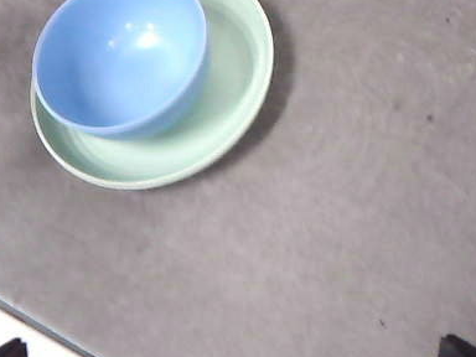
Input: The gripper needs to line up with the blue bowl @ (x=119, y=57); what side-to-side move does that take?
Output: 9.4cm left.
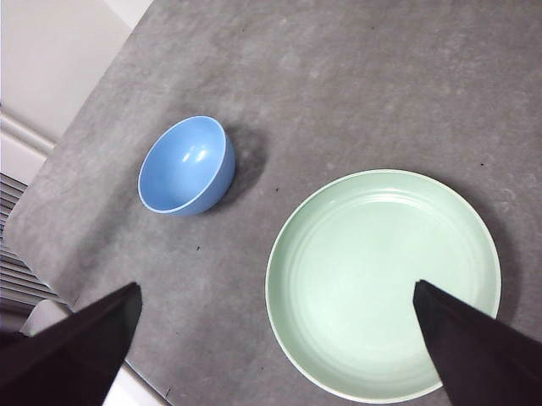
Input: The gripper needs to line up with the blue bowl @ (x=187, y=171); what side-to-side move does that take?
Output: 12.3cm left.
